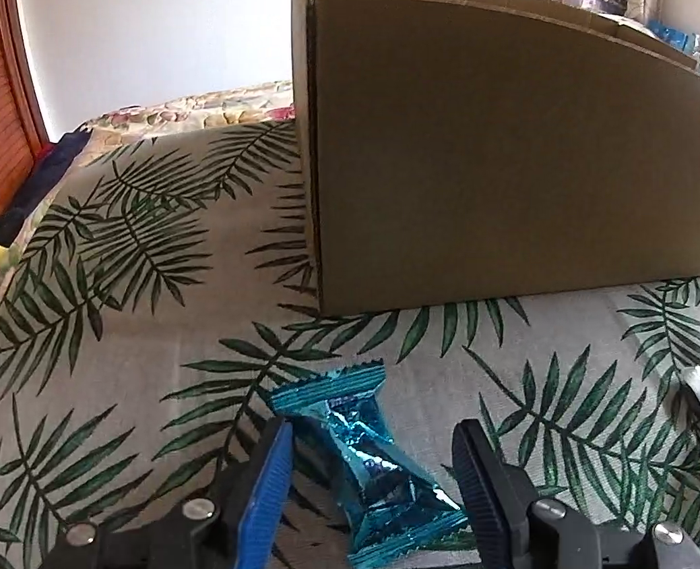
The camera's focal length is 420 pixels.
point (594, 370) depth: 0.15 m
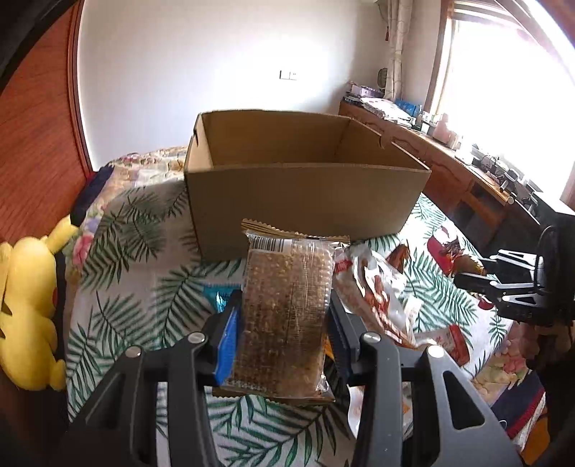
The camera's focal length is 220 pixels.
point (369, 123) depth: 1.63 m
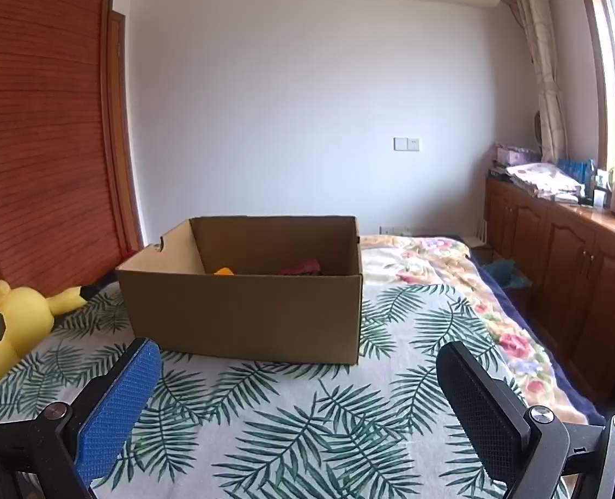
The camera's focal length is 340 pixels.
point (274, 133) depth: 2.07 m
